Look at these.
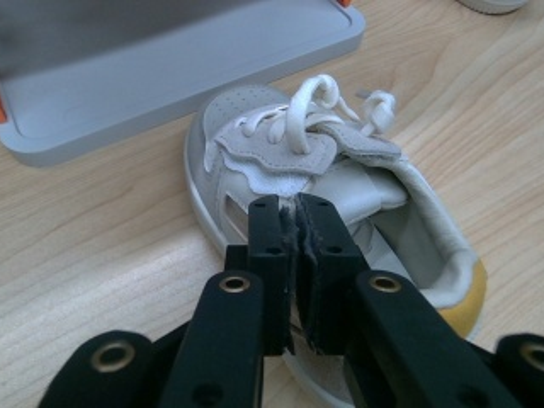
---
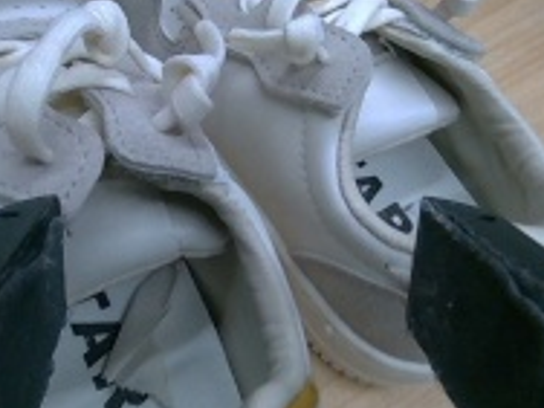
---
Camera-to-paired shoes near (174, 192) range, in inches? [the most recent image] Looks like 4.6 in.
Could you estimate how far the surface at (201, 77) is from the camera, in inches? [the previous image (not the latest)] The depth is 8.9 in.
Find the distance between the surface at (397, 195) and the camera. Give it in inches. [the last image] Somewhere near 6.5 in.
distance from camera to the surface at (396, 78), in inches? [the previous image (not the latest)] I'd estimate 9.8 in.
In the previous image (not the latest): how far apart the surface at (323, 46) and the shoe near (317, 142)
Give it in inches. Looks like 5.2 in.
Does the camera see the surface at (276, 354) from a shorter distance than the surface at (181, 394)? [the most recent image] Yes.
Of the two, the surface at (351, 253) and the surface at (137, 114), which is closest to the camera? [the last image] The surface at (137, 114) is nearer.
